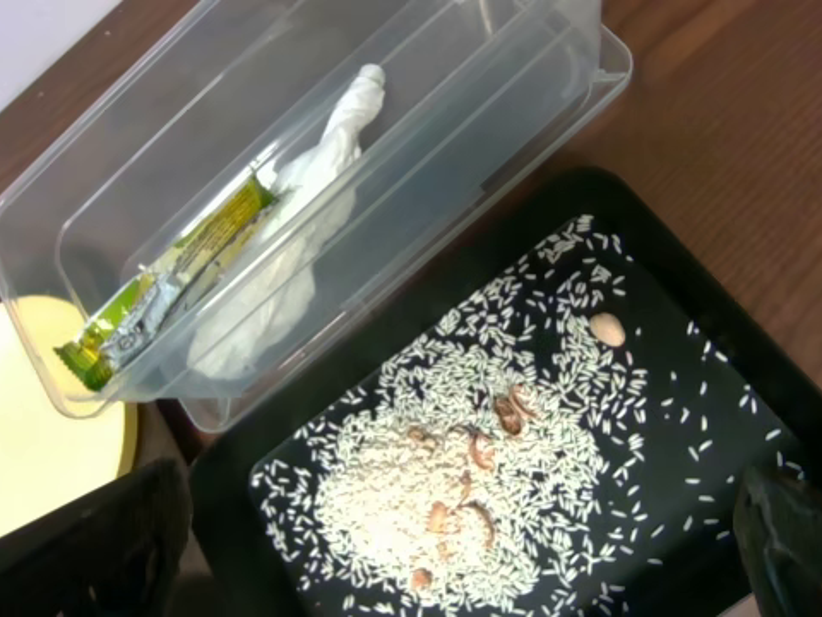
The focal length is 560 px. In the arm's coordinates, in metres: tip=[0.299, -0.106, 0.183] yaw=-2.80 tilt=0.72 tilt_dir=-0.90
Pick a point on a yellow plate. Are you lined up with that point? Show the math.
Yellow plate: pixel (9, 460)
Where the gripper would land, going straight down: (561, 470)
Gap right in the image ≈ -0.353 m
Gap up in the image ≈ -0.002 m
Image right, in the arm's axes = (cos(yaw), sin(yaw)) = (cos(-2.80), sin(-2.80)) = (-0.942, -0.335)
Image up, in the arm's axes = (-sin(yaw), cos(yaw)) = (0.335, -0.942)
Move = gap right * image right + gap up * image up = -0.353 * (-0.942, -0.335) + (-0.002) * (0.335, -0.942) = (0.332, 0.120) m
New position = tip + move = (0.299, -0.106) + (0.332, 0.120) = (0.631, 0.014) m
Length of the move = sqrt(0.332^2 + 0.120^2) = 0.353 m
Lined up (within 0.02 m)? 0.353 >= 0.02, so no
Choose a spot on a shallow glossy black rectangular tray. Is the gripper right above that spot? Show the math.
Shallow glossy black rectangular tray: pixel (675, 297)
Where the gripper would land, going straight down: (561, 470)
Gap right in the image ≈ 0.059 m
Gap up in the image ≈ 0.083 m
Image right, in the arm's axes = (cos(yaw), sin(yaw)) = (cos(-2.80), sin(-2.80)) = (-0.942, -0.335)
Image up, in the arm's axes = (-sin(yaw), cos(yaw)) = (0.335, -0.942)
Move = gap right * image right + gap up * image up = 0.059 * (-0.942, -0.335) + 0.083 * (0.335, -0.942) = (-0.028, -0.098) m
New position = tip + move = (0.299, -0.106) + (-0.028, -0.098) = (0.271, -0.204) m
Length of the move = sqrt((-0.028)^2 + (-0.098)^2) = 0.102 m
Lined up (within 0.02 m)? 0.102 >= 0.02, so no
